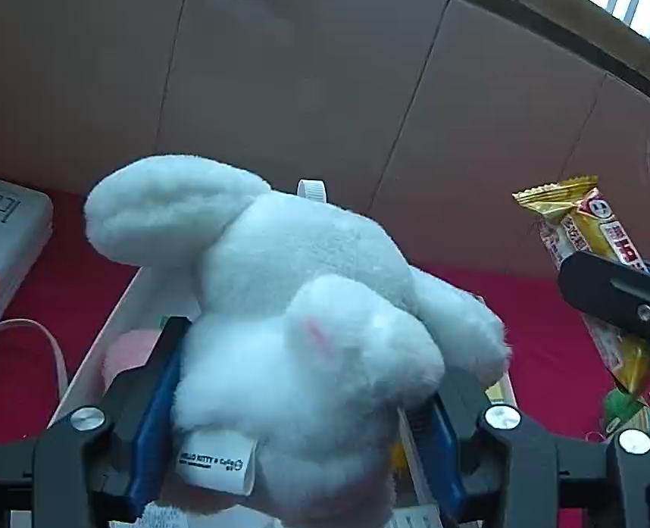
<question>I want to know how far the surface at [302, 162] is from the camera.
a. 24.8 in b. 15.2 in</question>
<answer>b</answer>
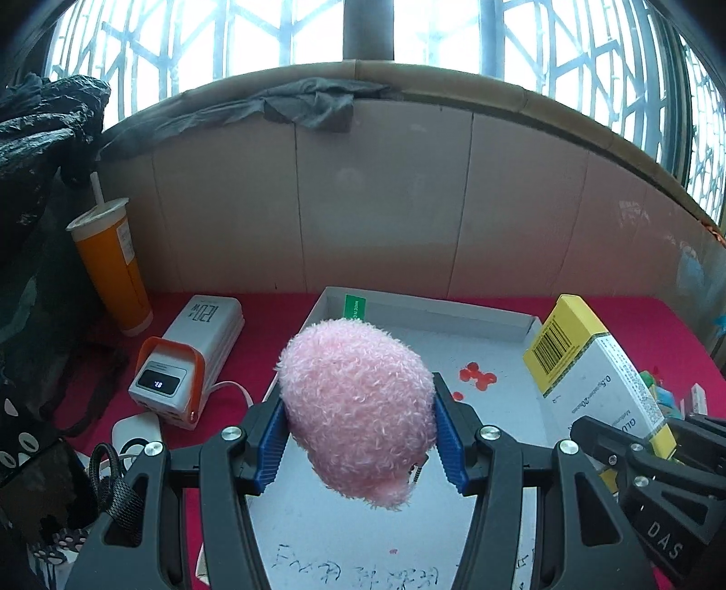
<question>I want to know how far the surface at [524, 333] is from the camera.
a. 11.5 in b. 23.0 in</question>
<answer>a</answer>
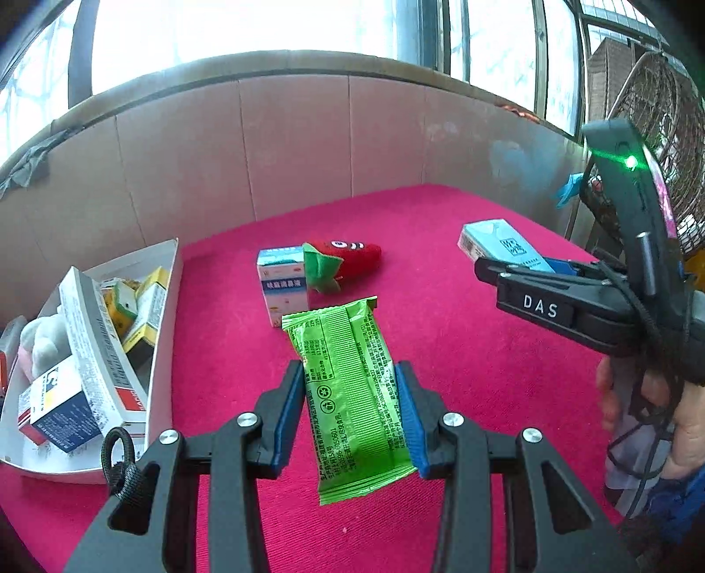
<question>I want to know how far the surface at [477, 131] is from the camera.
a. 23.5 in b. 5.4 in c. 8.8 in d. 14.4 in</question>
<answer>a</answer>
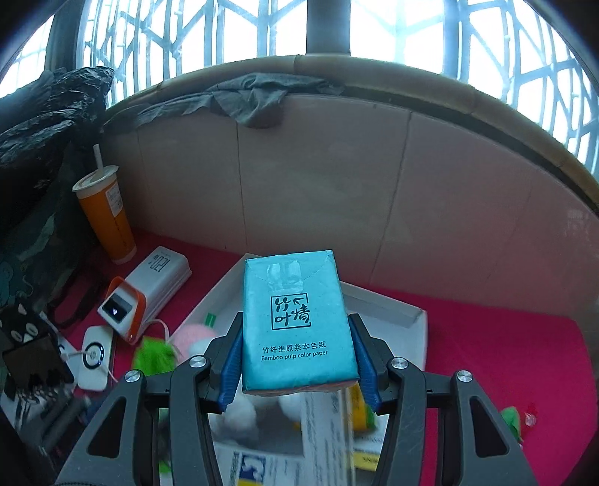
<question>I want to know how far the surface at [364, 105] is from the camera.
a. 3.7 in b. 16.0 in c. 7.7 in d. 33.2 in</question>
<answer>c</answer>
